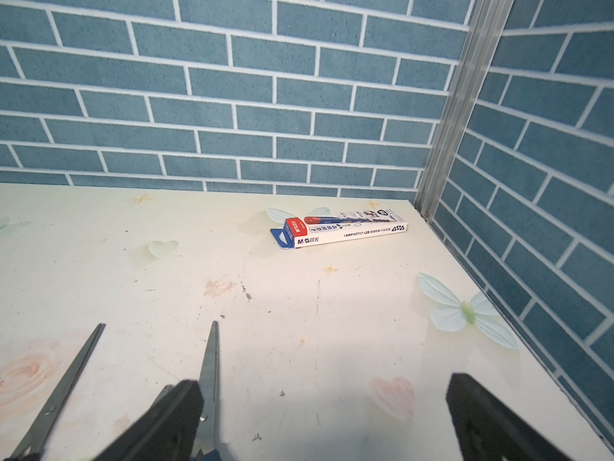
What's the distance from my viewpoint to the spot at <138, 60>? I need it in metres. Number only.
0.38

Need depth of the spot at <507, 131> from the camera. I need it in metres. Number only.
0.36

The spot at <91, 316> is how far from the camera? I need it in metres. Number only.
0.24

